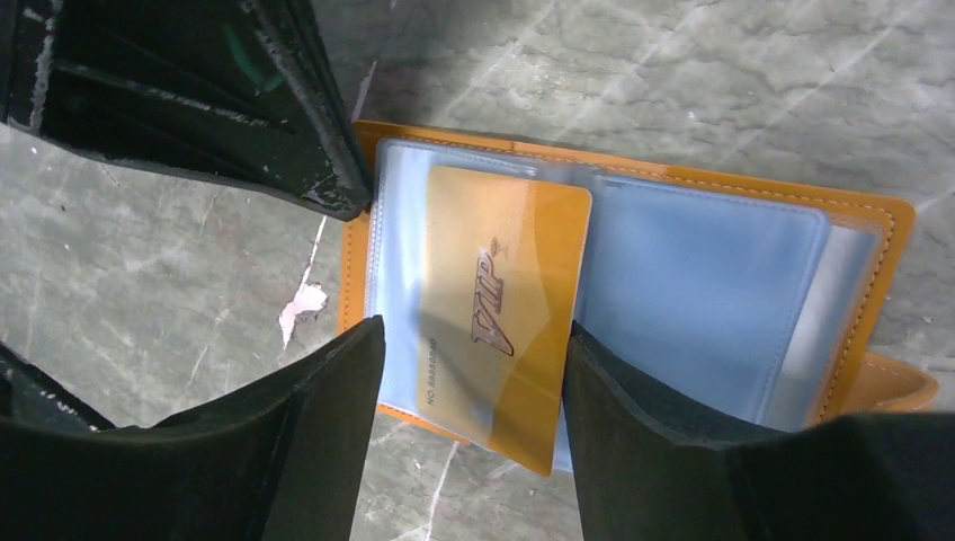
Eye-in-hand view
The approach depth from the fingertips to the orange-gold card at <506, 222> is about 17 mm.
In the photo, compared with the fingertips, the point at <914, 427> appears lower.
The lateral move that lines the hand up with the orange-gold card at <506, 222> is 11 mm to the right.
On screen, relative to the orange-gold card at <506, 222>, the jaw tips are lower.
